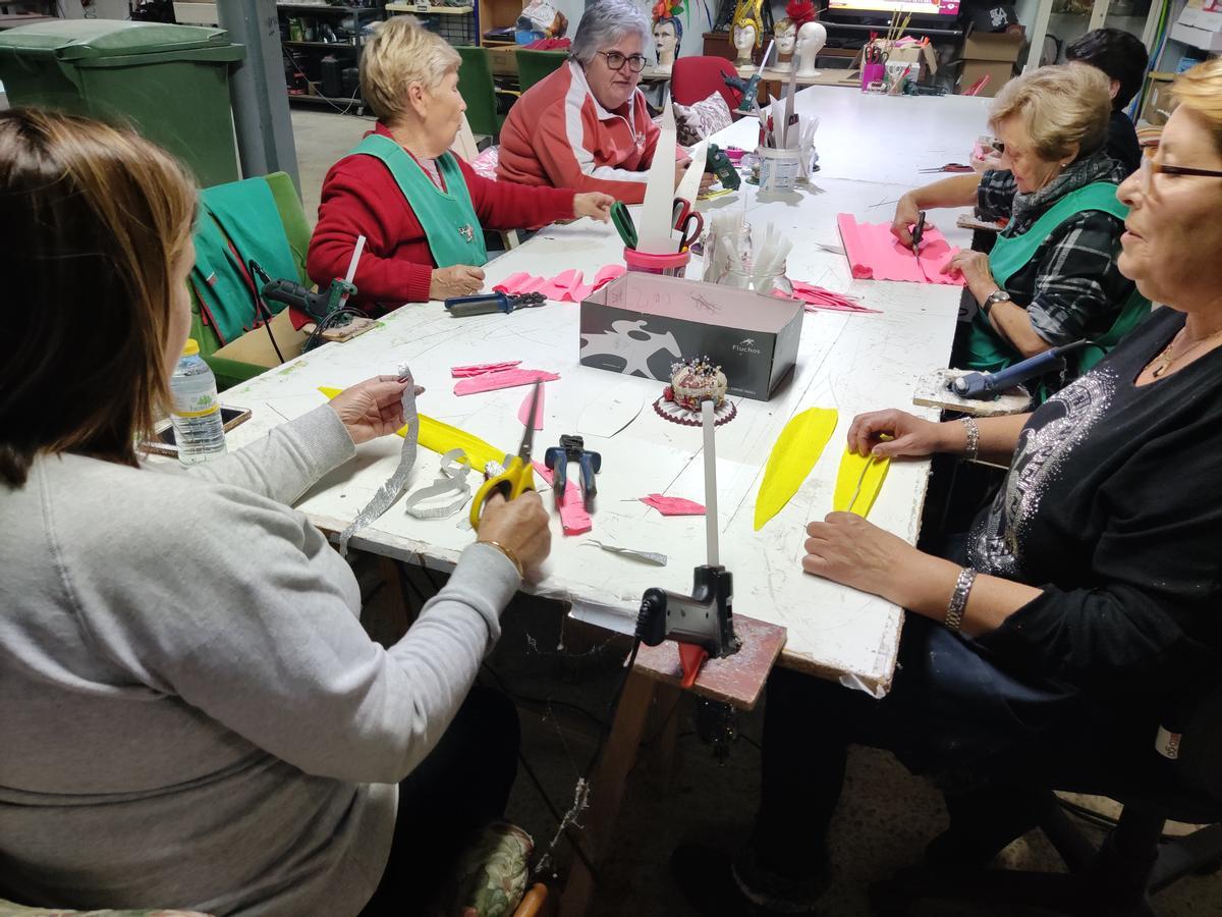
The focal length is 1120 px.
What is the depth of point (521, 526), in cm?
137.7
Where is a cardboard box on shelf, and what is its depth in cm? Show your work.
Location: (689, 330)
Edges: (581, 318), (796, 342)
Size in the image = sqrt((796 - 581)^2 + (342 - 318)^2) = 216 px
True size ≈ 36.3 cm
Depth = focal length * true size / size in the image = 1120 * 36.3 / 216 = 188.2 cm
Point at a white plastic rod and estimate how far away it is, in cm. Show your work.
Location: (710, 482)
Edges: (708, 399), (713, 567)
Size in the image = sqrt((713 - 708)^2 + (567 - 399)^2) = 168 px
True size ≈ 18.5 cm
Depth = focal length * true size / size in the image = 1120 * 18.5 / 168 = 123.3 cm
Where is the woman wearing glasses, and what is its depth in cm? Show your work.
Location: (1043, 226)
Edges: (1040, 397), (1050, 67)
Size in the image = sqrt((1050 - 1040)^2 + (397 - 67)^2) = 330 px
True size ≈ 63.2 cm
Depth = focal length * true size / size in the image = 1120 * 63.2 / 330 = 214.5 cm
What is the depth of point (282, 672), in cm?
104.0
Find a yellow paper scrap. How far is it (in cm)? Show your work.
Location: (445, 439)
Edges: (318, 387), (503, 459)
Size in the image = sqrt((503 - 318)^2 + (459 - 387)^2) = 199 px
True size ≈ 29.7 cm
Depth = focal length * true size / size in the image = 1120 * 29.7 / 199 = 167.2 cm
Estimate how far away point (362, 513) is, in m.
1.506
